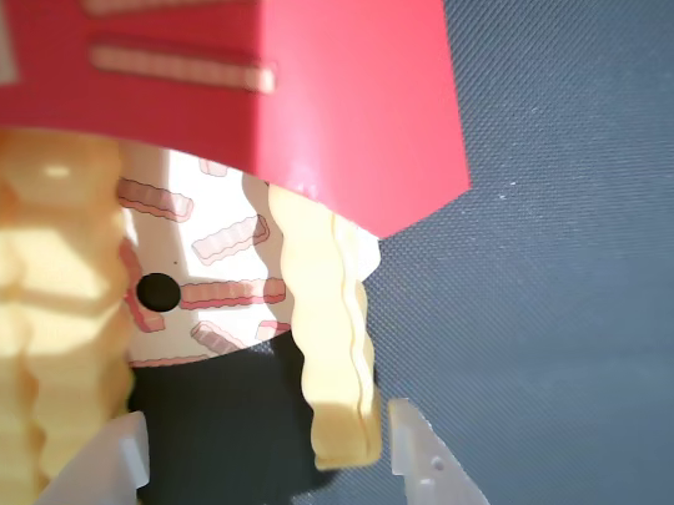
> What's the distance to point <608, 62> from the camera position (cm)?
about 12 cm
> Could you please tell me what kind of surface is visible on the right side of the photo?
A dark, blue-grey textured surface
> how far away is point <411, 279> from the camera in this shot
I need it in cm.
about 13 cm
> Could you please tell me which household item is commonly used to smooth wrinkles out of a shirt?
A clothes iron
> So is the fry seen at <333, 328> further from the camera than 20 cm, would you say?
no
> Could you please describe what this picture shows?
It shows wavy, pale yellow pieces that look like crinkle-cut fries, beside a red and white holder on a dark surface, with two gripper fingertips at the bottom edge.
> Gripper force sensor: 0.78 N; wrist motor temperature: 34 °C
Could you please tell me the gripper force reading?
0.78 N
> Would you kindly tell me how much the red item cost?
I'm sorry, but I can't tell its price from a photo.
